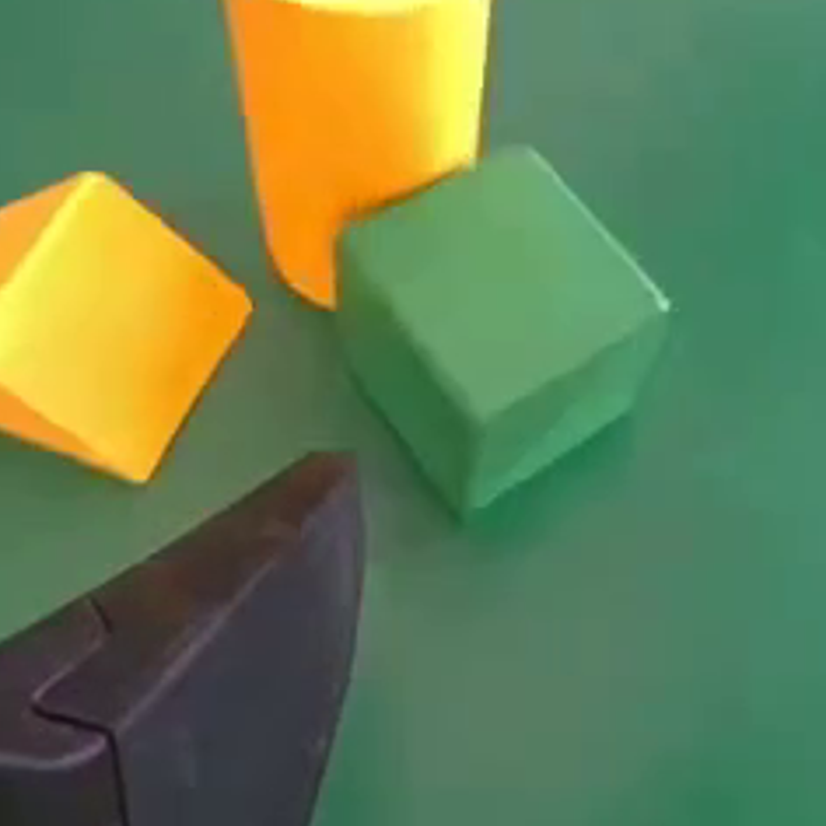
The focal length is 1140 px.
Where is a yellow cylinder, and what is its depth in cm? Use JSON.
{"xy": [348, 43], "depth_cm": 11.4}
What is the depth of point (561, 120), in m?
0.185
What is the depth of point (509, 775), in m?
0.131
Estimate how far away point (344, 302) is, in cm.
14.1
